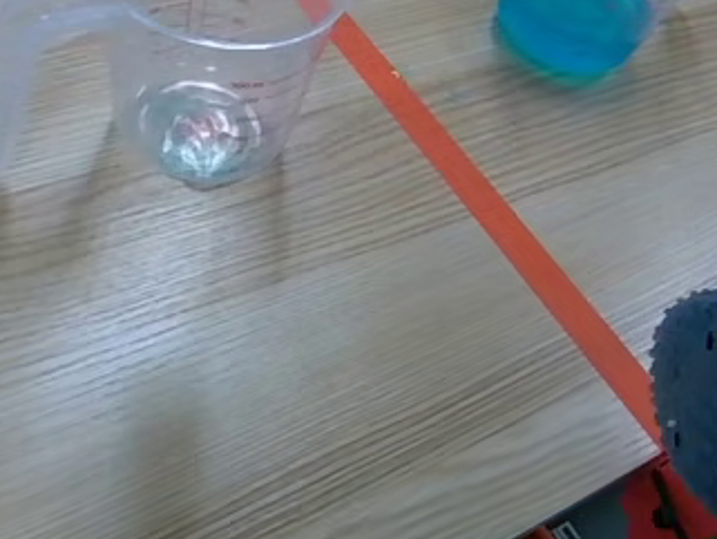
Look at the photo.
How long would a straight line from the surface at <653, 251> to the surface at <45, 287> be in cm? 26.6 cm or so.
Depth of the surface at <45, 287> from the viewer in cm? It's roughly 31.6 cm from the lens.
Less than 20 cm between the lens and the surface at <459, 341>? (Y/N) N
camera to the surface at <81, 394> distance pls
(in cm) 29.6 cm from the camera.
